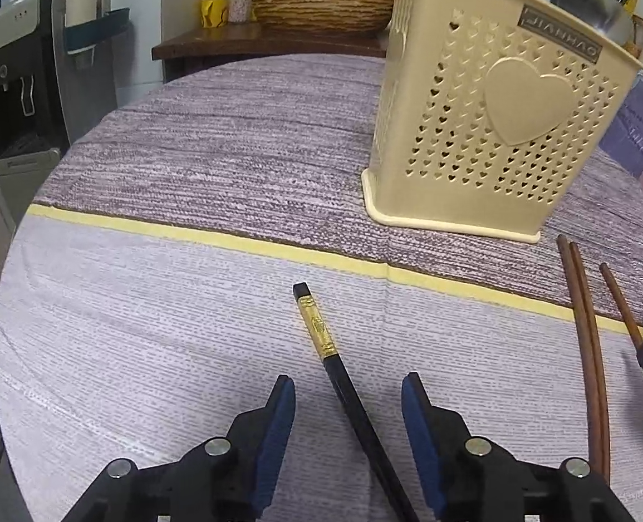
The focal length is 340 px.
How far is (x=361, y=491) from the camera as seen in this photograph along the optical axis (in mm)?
103

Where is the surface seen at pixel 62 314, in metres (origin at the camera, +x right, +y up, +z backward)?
(-0.139, -0.024, -0.142)

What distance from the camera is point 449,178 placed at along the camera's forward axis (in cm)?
18.6

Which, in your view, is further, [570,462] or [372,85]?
[372,85]

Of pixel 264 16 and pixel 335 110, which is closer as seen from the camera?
pixel 335 110

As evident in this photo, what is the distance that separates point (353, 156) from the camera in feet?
0.858

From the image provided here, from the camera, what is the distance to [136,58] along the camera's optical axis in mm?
706

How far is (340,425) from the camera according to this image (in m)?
0.121

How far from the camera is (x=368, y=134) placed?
0.961ft

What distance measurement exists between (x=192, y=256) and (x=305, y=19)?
0.736 m

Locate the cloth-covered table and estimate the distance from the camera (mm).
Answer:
[214, 156], 243 mm

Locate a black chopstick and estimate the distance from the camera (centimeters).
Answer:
[348, 384], 13.0 centimeters

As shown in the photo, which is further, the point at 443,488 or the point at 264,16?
the point at 264,16

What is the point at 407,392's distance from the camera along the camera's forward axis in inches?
4.20

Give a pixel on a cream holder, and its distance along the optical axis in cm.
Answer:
[492, 106], 14.3 cm

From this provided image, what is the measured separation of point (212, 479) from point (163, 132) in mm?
297

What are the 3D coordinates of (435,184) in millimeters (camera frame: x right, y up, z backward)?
(65, 45, -186)

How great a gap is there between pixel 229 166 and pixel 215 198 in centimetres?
3.7

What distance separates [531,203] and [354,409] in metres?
0.170

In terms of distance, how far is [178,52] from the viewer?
0.658 meters
